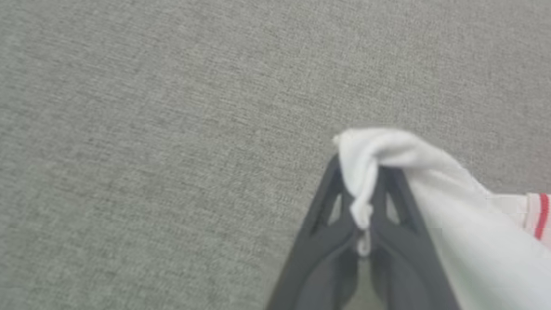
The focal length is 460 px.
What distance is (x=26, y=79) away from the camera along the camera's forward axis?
19.8 cm

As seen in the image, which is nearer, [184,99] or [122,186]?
[122,186]

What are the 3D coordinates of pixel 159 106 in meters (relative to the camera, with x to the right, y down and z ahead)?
(-0.045, -0.020, 0.196)

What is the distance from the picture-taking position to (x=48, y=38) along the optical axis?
212 mm

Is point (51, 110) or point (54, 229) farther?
point (51, 110)

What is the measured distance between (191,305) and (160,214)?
0.034 meters

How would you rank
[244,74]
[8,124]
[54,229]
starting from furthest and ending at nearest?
[244,74] → [8,124] → [54,229]

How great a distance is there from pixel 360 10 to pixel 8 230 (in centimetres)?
19.1

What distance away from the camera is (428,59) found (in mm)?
234

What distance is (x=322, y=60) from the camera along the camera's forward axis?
22.3 cm

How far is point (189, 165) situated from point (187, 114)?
24 mm

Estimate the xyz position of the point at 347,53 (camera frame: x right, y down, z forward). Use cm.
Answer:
(3.7, -5.2, 22.9)

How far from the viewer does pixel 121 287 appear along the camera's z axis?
157 mm

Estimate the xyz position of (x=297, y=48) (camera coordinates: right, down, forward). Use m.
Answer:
(0.011, -0.053, 0.225)

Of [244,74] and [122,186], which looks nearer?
[122,186]

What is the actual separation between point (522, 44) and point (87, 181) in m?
0.246

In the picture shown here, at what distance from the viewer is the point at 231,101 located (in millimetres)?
201

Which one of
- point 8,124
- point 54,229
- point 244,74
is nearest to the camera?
point 54,229

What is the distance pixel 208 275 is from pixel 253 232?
0.021m

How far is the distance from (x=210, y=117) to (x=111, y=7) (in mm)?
79

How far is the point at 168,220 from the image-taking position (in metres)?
0.169

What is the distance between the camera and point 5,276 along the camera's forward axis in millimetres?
156

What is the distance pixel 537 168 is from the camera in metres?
0.197
